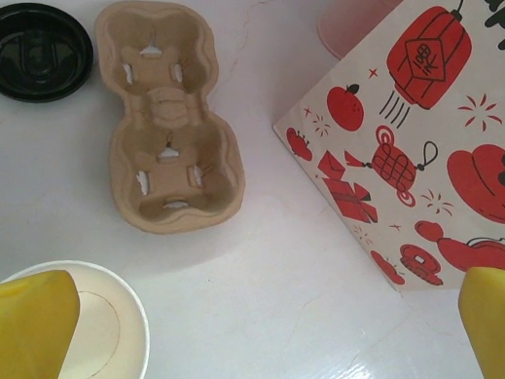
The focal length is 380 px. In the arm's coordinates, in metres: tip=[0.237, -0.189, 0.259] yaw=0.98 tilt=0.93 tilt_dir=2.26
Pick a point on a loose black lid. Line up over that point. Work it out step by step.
Loose black lid: pixel (32, 52)
Where the gripper would land: (157, 310)
Error right in the image ~ -0.132 m
Error up in the image ~ 0.209 m
Image right, in the arm's axes = (cos(yaw), sin(yaw)) = (cos(0.98), sin(0.98)) = (0.557, 0.830)
Image up, in the arm's axes = (-sin(yaw), cos(yaw)) = (-0.830, 0.557)
Move = error right * image right + error up * image up = -0.132 * (0.557, 0.830) + 0.209 * (-0.830, 0.557) = (-0.247, 0.007) m
Goal = tip + move = (0.237, -0.189) + (-0.247, 0.007) = (-0.010, -0.182) m
Length of the move = sqrt((-0.247)**2 + 0.007**2) = 0.247 m
Already lined up (within 0.02 m)? 0.247 >= 0.02, so no
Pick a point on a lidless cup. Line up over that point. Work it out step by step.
Lidless cup: pixel (105, 322)
Where the gripper would land: (157, 310)
Error right in the image ~ -0.039 m
Error up in the image ~ -0.009 m
Image right, in the arm's axes = (cos(yaw), sin(yaw)) = (cos(0.98), sin(0.98)) = (0.557, 0.830)
Image up, in the arm's axes = (-sin(yaw), cos(yaw)) = (-0.830, 0.557)
Move = error right * image right + error up * image up = -0.039 * (0.557, 0.830) + (-0.009) * (-0.830, 0.557) = (-0.014, -0.037) m
Goal = tip + move = (0.237, -0.189) + (-0.014, -0.037) = (0.223, -0.226) m
Length of the move = sqrt((-0.014)**2 + (-0.037)**2) = 0.040 m
Already lined up (within 0.02 m)? 0.040 >= 0.02, so no
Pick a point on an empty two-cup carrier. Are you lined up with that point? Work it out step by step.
Empty two-cup carrier: pixel (168, 113)
Where the gripper would land: (157, 310)
Error right in the image ~ -0.012 m (measured parallel to the ground, though from here the point appears right of the landing spot)
Error up in the image ~ 0.150 m
Image right, in the arm's axes = (cos(yaw), sin(yaw)) = (cos(0.98), sin(0.98)) = (0.557, 0.830)
Image up, in the arm's axes = (-sin(yaw), cos(yaw)) = (-0.830, 0.557)
Move = error right * image right + error up * image up = -0.012 * (0.557, 0.830) + 0.150 * (-0.830, 0.557) = (-0.131, 0.074) m
Goal = tip + move = (0.237, -0.189) + (-0.131, 0.074) = (0.106, -0.115) m
Length of the move = sqrt((-0.131)**2 + 0.074**2) = 0.150 m
Lined up (within 0.02 m)? 0.150 >= 0.02, so no
